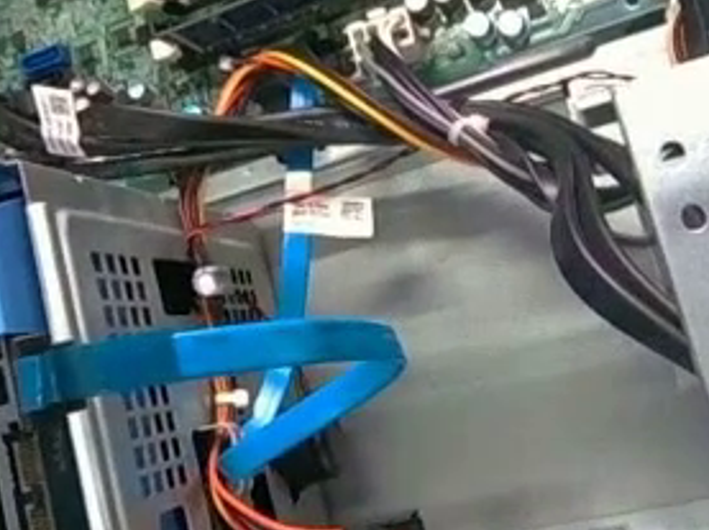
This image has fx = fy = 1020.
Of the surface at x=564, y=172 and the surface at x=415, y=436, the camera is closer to the surface at x=564, y=172.
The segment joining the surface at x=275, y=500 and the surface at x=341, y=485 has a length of 4.9 cm.
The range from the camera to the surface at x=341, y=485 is 34.3 cm.
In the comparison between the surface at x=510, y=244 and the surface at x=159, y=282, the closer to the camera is the surface at x=159, y=282.
